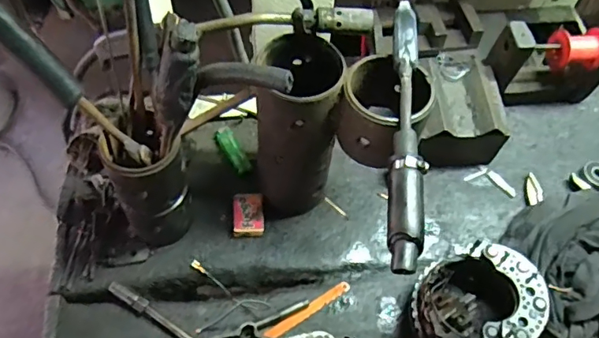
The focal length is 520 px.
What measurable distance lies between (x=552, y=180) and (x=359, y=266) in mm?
303

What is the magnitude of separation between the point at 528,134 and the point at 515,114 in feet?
0.126

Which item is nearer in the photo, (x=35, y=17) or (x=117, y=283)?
(x=117, y=283)

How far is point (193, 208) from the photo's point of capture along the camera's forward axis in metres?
0.671

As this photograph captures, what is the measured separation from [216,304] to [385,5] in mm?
998

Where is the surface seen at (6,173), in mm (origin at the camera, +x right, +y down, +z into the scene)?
(-922, 14, 1638)

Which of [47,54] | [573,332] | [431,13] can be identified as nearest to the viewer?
[47,54]

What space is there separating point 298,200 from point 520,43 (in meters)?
0.345

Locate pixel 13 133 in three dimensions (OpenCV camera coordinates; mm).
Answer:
(-972, -119, 1769)

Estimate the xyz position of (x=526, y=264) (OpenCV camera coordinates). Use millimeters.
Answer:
(231, 97, 530)

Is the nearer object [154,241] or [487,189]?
[154,241]

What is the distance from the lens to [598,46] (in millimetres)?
683

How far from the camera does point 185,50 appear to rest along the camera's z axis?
0.416 m

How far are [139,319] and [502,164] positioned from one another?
0.523m

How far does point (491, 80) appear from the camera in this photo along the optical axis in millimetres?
720

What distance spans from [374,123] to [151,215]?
0.885 feet

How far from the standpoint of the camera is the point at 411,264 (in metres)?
0.406

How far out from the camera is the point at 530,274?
52.6 cm

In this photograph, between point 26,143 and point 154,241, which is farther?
point 26,143

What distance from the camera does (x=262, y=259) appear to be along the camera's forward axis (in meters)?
0.650

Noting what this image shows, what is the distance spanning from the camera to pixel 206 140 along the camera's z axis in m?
0.732

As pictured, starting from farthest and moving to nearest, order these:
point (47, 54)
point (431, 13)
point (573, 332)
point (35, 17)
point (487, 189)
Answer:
point (35, 17) > point (431, 13) > point (487, 189) > point (573, 332) > point (47, 54)

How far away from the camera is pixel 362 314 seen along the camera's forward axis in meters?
0.624
